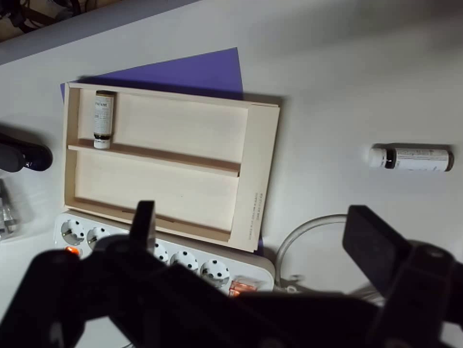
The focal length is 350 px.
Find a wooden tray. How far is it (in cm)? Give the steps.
Position in the image: (186, 160)
Edges: (64, 146), (268, 179)
Size in pixels = √((268 − 64)² + (179 − 146)²) = 207 px
Actual size ≈ 28.3 cm
Depth = focal length × actual size ÷ size in pixels = 350 × 28.3 ÷ 207 = 47.9 cm
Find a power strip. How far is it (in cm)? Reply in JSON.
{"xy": [221, 265], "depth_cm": 46.6}
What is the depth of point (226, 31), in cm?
43.7
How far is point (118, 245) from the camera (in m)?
0.115
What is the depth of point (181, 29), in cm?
45.1
